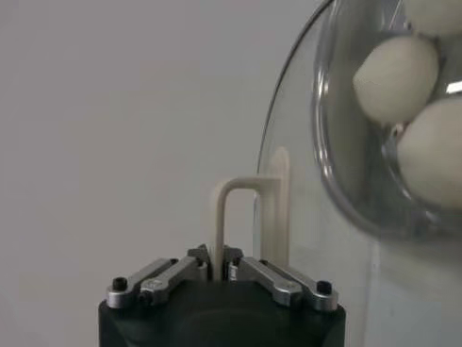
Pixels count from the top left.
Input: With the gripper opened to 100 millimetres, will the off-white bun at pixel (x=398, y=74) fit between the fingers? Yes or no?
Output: Yes.
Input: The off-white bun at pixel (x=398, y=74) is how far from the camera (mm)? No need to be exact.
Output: About 266 millimetres.
